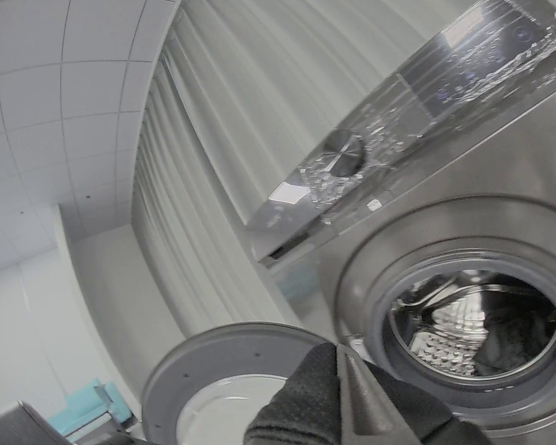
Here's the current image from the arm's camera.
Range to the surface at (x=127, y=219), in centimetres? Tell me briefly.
The distance from the camera to the surface at (x=127, y=219) is 413.0 centimetres.
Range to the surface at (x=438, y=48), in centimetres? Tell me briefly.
The distance from the camera to the surface at (x=438, y=48) is 16.0 centimetres.
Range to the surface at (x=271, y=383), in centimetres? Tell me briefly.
The distance from the camera to the surface at (x=271, y=383) is 32.9 centimetres.
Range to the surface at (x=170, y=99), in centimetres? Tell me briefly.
The distance from the camera to the surface at (x=170, y=99) is 177.5 centimetres.
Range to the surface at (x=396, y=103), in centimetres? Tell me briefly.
The distance from the camera to the surface at (x=396, y=103) is 20.9 centimetres.
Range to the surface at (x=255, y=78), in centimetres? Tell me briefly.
The distance from the camera to the surface at (x=255, y=78) is 104.4 centimetres.
